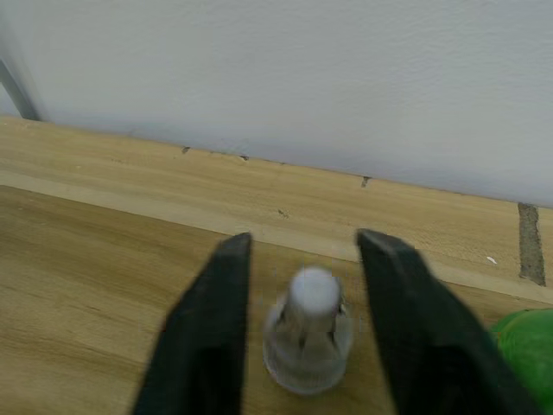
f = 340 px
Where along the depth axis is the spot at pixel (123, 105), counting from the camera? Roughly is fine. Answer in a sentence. The image puts the spot at pixel (123, 105) at a depth of 239 mm.
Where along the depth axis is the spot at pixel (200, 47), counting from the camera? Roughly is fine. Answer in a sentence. The image puts the spot at pixel (200, 47) at a depth of 195 mm.
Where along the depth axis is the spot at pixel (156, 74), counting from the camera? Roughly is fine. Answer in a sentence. The image puts the spot at pixel (156, 74) at a depth of 214 mm.
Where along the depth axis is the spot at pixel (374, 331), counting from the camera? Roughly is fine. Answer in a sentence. The image puts the spot at pixel (374, 331) at a depth of 81 mm.
